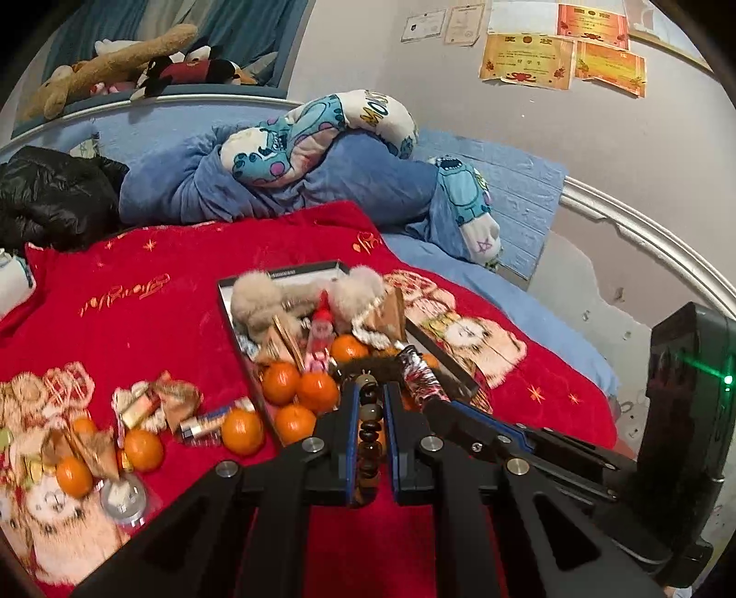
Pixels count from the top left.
**Question:** So how much further back is the point at (x=153, y=316) than the point at (x=137, y=346), then? Answer in meters. Roughly is fine. Return JSON.
**Answer:** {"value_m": 0.05}

**Question:** What's the as-the-crow-flies distance from the point at (x=137, y=346) to the point at (x=496, y=121)? Answer in meters. Roughly is fine. Return JSON.
**Answer:** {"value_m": 1.13}

**Question:** What's the depth to the point at (x=301, y=216)? Answer in meters. Roughly is fine. Return JSON.
**Answer:** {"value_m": 0.70}

**Question:** What's the depth of the point at (x=494, y=108) in this frame? Answer in meters. Roughly is fine. Return JSON.
**Answer:** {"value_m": 0.72}

**Question:** Looking at this photo, what's the depth of the point at (x=537, y=306)? Answer in meters. Roughly is fine. Return JSON.
**Answer:** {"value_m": 0.60}

**Question:** For this image, determine the depth of the point at (x=496, y=121). Answer in meters. Roughly is fine. Return JSON.
**Answer:** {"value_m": 0.74}

